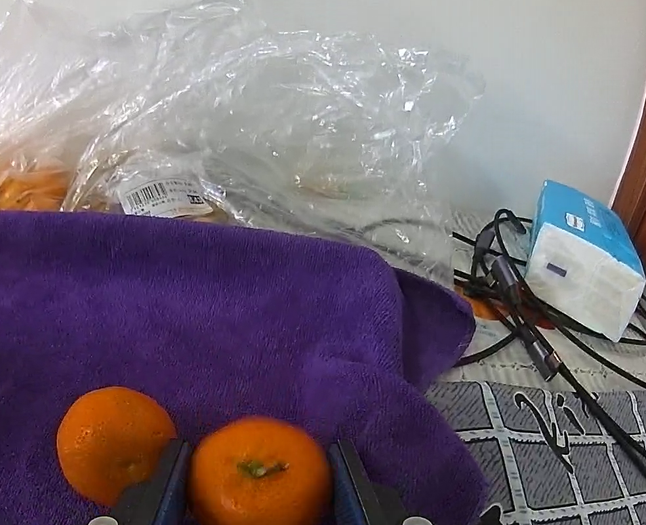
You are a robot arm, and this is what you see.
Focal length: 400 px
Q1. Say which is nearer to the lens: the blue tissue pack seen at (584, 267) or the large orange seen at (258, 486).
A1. The large orange.

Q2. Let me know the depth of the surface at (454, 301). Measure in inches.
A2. 7.6 inches.

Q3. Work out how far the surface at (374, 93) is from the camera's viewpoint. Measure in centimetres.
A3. 23.0 centimetres.

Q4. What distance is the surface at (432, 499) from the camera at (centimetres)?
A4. 9.9 centimetres.

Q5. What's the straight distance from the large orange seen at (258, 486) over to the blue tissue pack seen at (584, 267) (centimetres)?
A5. 25.0 centimetres.

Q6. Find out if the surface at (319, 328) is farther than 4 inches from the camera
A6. Yes.

